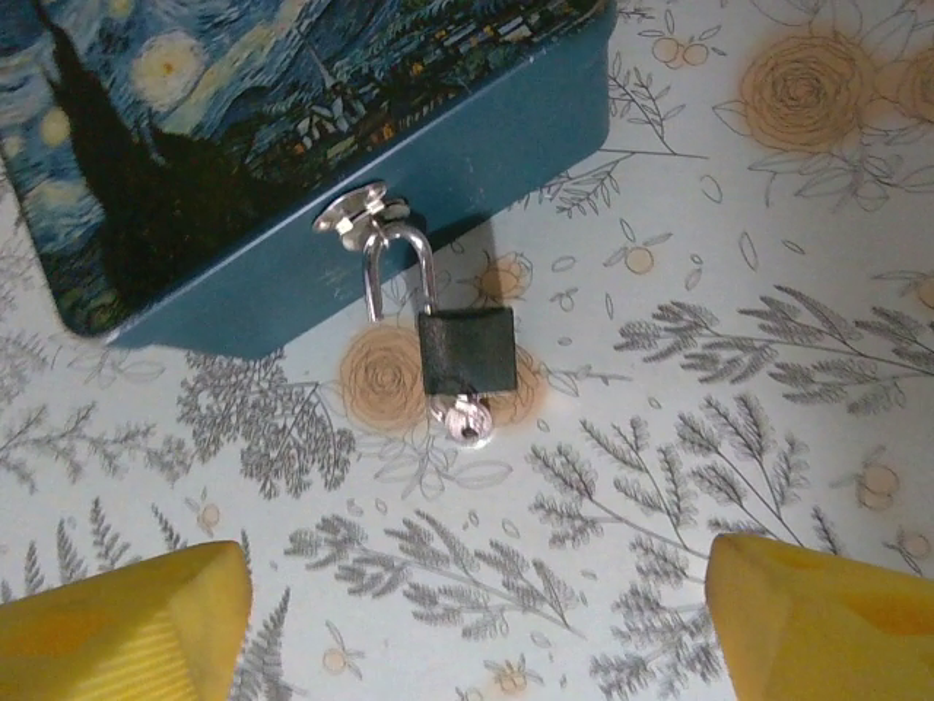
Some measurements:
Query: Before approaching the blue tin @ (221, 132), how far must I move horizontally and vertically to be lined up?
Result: 6.8 centimetres left; 6.0 centimetres up
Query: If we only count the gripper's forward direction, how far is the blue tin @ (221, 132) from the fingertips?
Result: 9.3 centimetres
